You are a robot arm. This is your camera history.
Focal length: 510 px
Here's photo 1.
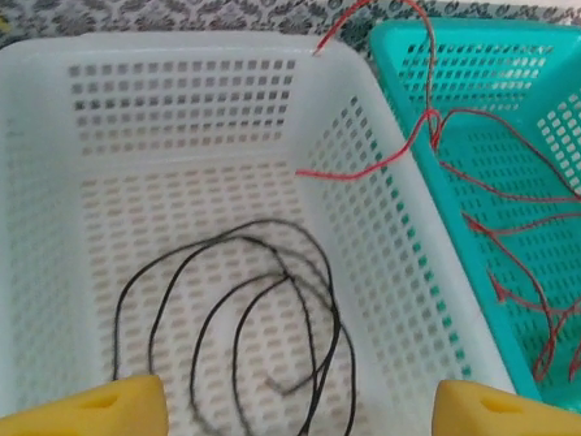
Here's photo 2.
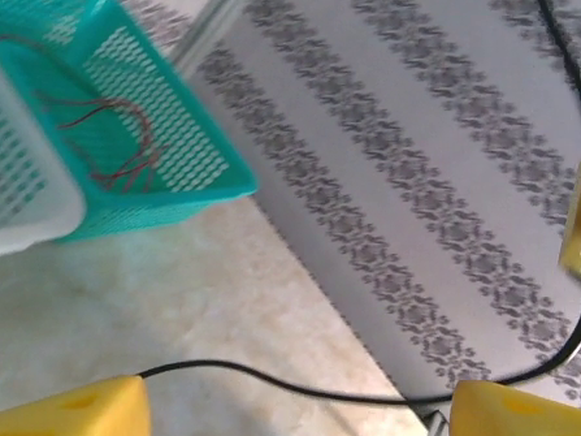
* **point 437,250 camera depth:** 76.3 cm.
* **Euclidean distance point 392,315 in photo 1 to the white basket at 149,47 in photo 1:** 25.0 cm.
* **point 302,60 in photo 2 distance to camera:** 83.1 cm.
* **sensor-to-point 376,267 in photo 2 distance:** 80.8 cm.
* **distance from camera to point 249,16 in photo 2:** 86.7 cm.
